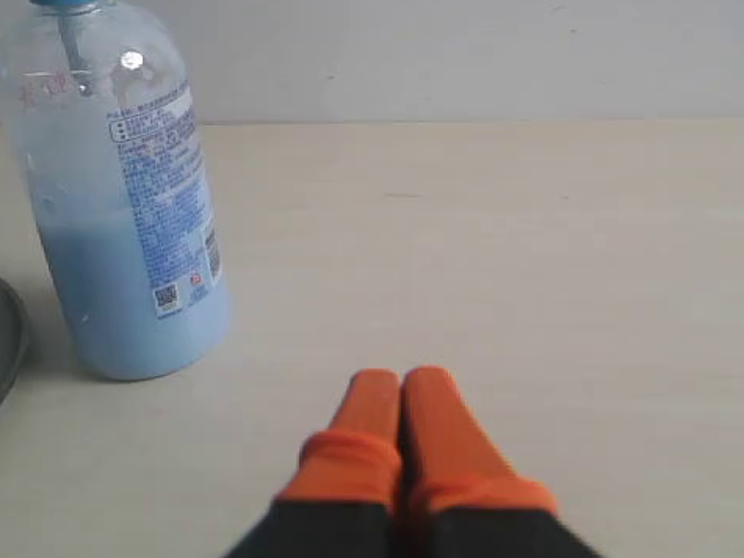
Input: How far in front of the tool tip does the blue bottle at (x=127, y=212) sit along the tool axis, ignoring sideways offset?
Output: 24.7 cm.
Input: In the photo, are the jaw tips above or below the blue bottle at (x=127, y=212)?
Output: Below.
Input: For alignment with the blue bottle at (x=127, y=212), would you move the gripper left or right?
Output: Left.
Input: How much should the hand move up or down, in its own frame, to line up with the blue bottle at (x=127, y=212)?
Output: Down by 5.4 cm.
